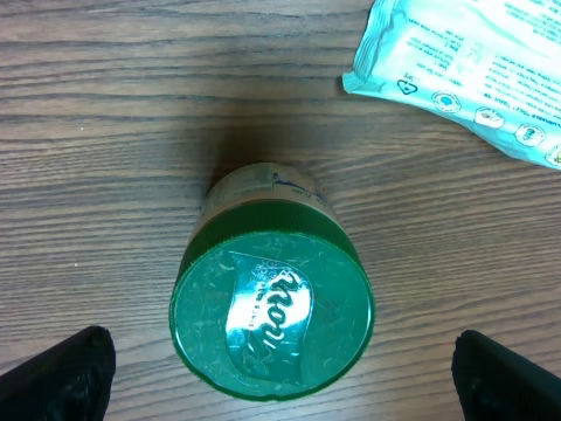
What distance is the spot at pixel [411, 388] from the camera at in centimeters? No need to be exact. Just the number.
24
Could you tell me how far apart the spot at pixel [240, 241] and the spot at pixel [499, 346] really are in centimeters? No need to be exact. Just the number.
7
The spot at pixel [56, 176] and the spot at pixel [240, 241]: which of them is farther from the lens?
spot at pixel [56, 176]
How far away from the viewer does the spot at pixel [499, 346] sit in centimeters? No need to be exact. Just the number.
8
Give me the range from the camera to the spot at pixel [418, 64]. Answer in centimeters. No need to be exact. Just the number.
16
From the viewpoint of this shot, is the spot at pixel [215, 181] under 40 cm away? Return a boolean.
true
